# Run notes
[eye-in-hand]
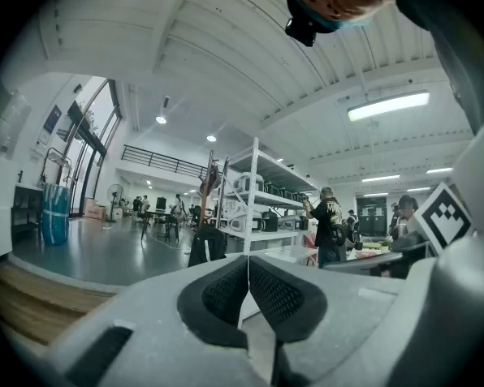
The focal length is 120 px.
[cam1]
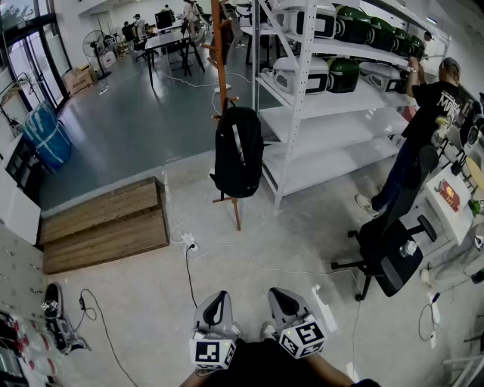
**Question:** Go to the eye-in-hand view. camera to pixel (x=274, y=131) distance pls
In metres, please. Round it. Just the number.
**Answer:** 2.3

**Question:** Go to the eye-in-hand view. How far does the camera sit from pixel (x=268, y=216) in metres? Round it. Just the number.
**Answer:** 1.5

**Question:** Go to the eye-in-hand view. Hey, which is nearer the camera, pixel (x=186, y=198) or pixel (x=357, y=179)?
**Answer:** pixel (x=357, y=179)

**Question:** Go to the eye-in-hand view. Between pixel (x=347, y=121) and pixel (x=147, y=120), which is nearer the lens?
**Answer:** pixel (x=347, y=121)

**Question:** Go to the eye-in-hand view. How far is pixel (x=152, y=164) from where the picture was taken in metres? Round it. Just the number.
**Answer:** 5.3

